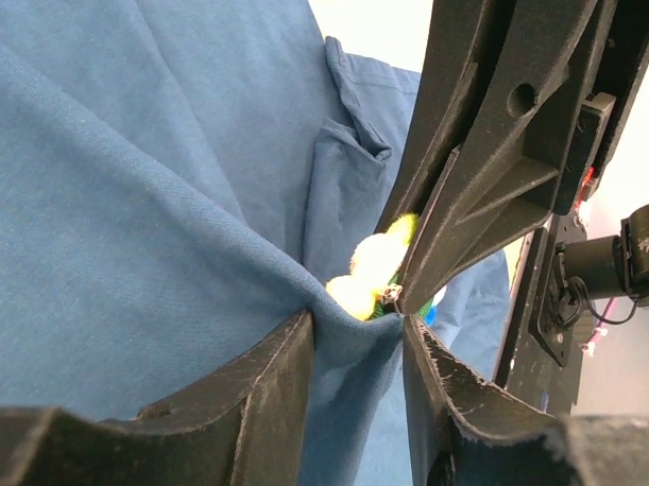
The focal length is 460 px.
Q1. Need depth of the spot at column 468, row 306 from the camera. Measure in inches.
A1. Roughly 13.4 in

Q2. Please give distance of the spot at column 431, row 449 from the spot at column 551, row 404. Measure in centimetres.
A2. Roughly 39.9 cm

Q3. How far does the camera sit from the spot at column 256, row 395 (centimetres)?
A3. Roughly 8.5 cm

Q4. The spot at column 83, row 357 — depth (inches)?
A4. Roughly 7.0 in

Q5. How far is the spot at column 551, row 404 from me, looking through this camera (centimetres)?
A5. Roughly 40.4 cm

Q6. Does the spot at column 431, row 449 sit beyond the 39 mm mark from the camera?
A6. Yep

